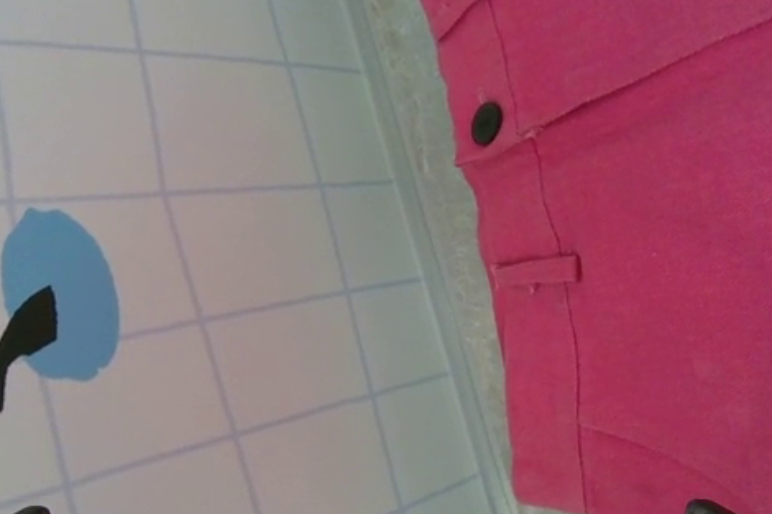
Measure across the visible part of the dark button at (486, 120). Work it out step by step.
Physical size ~ 2.1 cm
Opposite edges: (486, 102), (486, 145)
Size in pixels = 145 - 102 = 43 px
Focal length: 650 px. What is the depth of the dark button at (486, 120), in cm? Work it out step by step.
Distance from the camera = focal length * physical size / size in pixels = 650 * 2.1 / 43 = 31.7 cm
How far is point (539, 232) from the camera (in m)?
0.311
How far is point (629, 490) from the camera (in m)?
0.294
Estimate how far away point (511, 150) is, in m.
0.309
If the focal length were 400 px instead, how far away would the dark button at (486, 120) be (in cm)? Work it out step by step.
Distance from the camera = focal length * physical size / size in pixels = 400 * 2.1 / 43 = 19.5 cm
